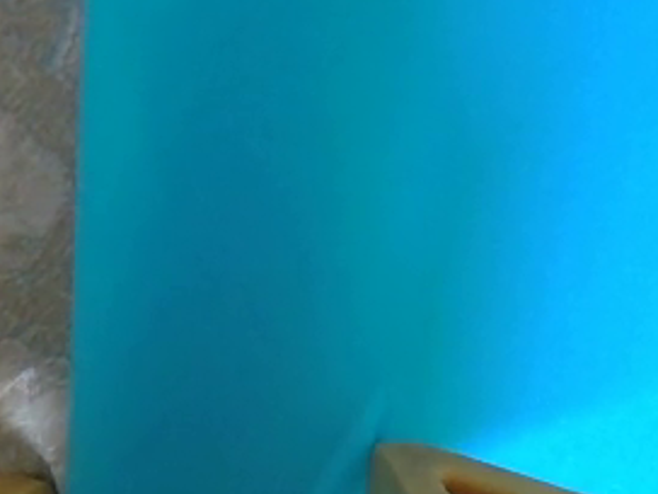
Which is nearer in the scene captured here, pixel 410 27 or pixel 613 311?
pixel 410 27

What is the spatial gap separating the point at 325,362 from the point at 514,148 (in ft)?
0.08

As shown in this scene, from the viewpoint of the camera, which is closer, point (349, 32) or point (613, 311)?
point (349, 32)

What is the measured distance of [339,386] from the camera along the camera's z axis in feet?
0.29

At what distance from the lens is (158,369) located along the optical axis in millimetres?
82

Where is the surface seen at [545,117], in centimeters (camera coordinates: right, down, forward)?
(1.8, -1.1, 8.1)

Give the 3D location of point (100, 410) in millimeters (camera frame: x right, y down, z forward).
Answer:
(-20, 14, 83)

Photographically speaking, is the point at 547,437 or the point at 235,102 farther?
the point at 547,437

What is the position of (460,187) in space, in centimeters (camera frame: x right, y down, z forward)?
(1.1, -0.5, 8.2)

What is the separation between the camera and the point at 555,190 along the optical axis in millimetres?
85

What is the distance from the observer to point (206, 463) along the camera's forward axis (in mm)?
89

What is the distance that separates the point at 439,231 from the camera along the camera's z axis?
0.273 feet

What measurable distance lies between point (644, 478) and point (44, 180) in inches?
2.93

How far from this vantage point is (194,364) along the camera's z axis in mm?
82

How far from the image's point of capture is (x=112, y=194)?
0.236 feet

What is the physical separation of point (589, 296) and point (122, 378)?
0.144 ft

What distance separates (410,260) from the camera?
8.4 centimetres

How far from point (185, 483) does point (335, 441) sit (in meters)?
0.01

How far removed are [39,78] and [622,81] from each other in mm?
48

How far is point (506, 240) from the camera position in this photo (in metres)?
0.09
